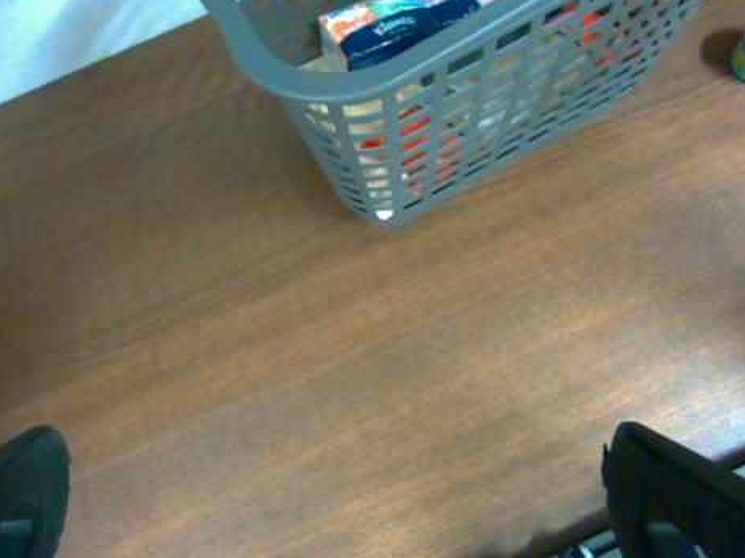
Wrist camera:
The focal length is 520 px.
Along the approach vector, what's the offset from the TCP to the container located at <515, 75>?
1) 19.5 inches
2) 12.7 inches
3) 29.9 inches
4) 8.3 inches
2) 12.7 inches
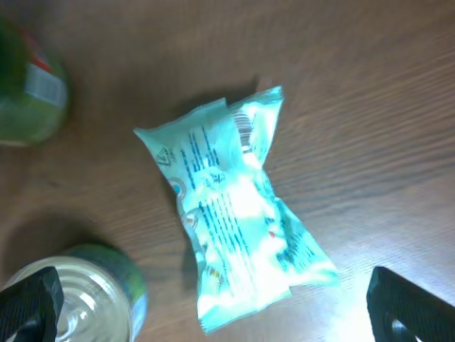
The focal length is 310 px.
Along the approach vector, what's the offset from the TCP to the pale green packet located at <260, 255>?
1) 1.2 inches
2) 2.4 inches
2) 2.4 inches
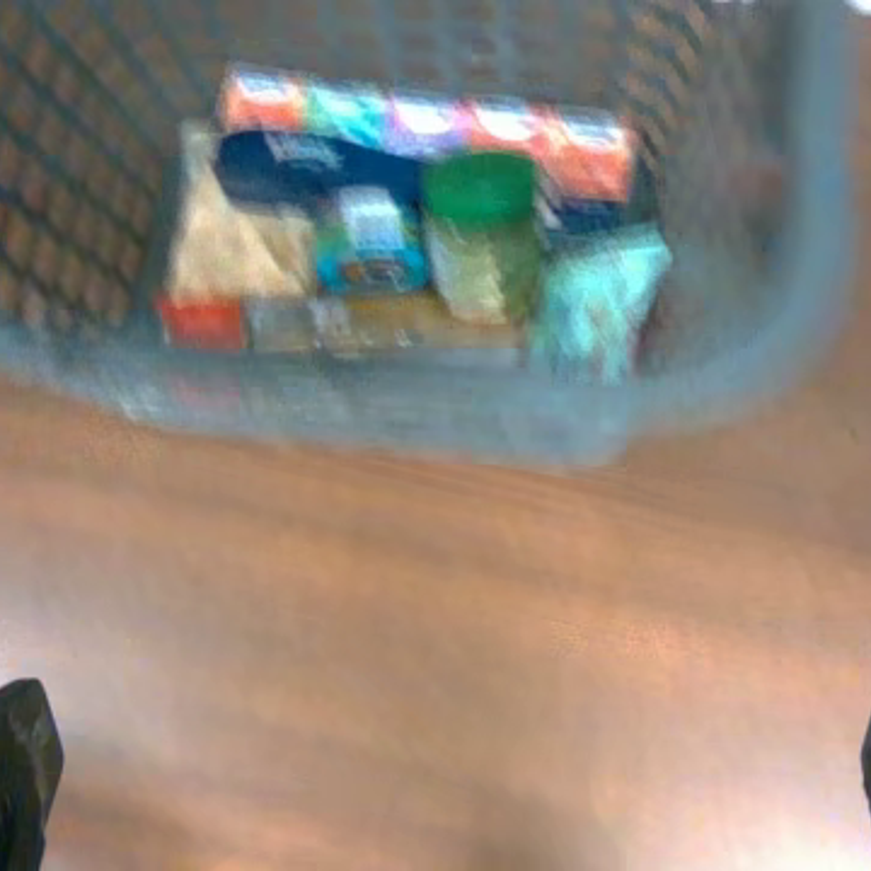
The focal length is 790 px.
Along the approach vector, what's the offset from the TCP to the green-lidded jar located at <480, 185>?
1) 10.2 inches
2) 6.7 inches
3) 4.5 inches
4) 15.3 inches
4) 15.3 inches
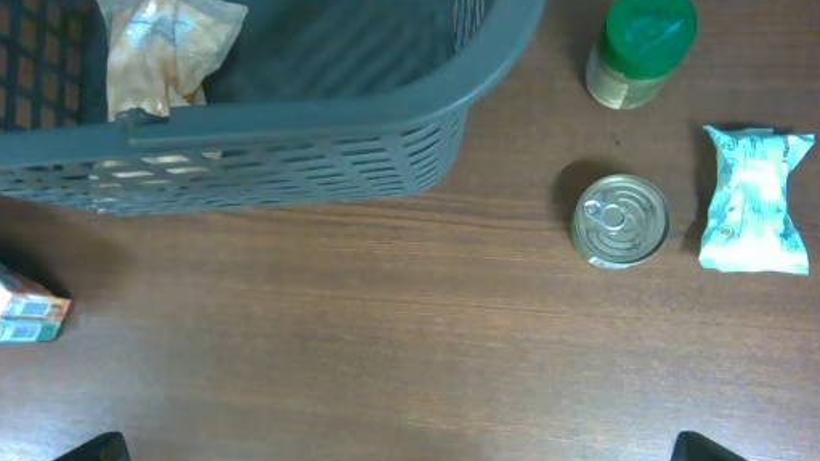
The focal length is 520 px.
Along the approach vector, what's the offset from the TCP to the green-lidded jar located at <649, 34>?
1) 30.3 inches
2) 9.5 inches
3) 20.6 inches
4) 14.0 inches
4) 14.0 inches
